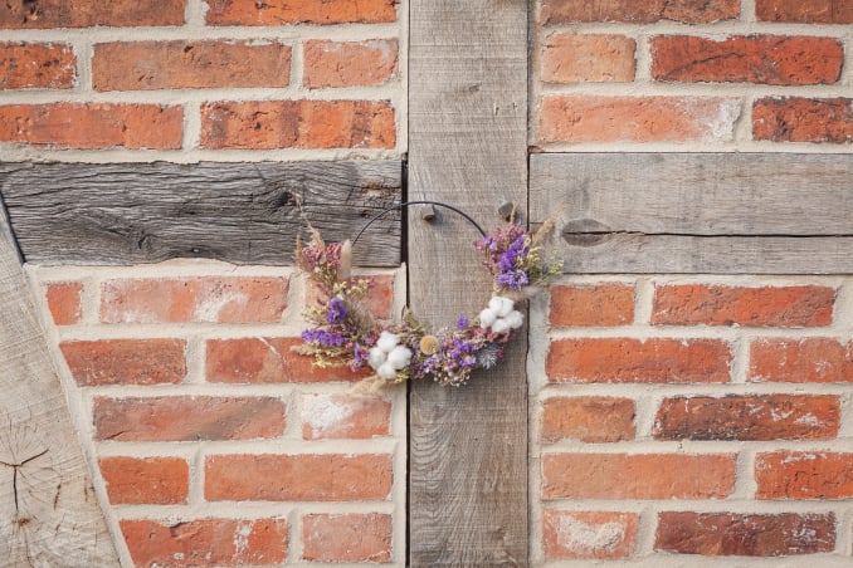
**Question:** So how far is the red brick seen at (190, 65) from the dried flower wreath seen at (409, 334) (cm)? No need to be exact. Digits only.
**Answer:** 43

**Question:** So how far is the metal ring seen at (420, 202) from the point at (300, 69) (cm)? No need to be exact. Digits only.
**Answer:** 22

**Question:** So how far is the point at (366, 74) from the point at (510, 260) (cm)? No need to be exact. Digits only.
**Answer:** 29

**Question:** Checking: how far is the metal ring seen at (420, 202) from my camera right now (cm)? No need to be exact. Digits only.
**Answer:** 106

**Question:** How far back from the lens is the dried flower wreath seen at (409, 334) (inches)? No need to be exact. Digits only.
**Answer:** 42

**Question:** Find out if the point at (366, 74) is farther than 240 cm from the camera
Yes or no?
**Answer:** No.

